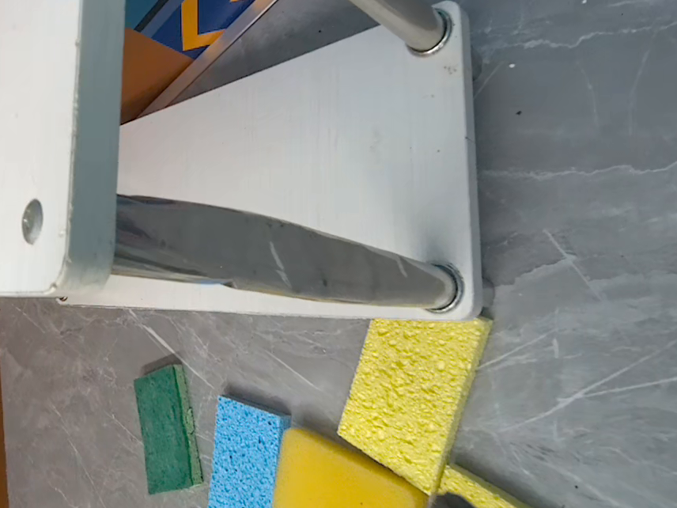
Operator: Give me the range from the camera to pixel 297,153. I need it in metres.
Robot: 0.440
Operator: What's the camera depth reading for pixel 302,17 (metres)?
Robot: 0.536
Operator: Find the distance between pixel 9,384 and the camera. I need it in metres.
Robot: 0.789
